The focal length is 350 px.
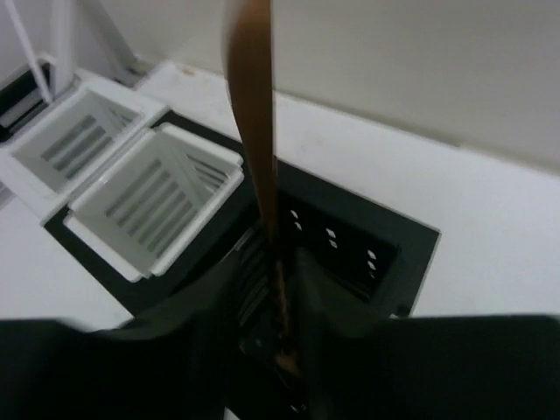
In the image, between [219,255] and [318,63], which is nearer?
[219,255]

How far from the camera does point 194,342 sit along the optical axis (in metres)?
0.07

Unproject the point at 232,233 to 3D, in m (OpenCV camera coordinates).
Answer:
(-0.025, 0.010, 0.174)

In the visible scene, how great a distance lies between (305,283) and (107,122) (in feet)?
0.85

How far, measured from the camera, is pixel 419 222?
0.15m

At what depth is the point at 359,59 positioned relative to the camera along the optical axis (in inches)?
12.48

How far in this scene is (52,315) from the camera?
0.32m

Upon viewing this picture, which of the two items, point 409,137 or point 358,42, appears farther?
point 409,137

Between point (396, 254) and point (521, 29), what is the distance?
0.19 m

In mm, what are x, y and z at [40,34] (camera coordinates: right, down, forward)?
(-366, -270, 520)

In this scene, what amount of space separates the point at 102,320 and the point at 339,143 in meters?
0.28

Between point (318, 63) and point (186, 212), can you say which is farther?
point (318, 63)

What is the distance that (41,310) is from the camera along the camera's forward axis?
324 millimetres

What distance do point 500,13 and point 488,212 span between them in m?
0.15

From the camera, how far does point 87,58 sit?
0.59 m

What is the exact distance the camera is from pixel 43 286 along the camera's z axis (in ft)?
1.11

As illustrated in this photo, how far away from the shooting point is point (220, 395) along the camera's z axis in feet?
0.29
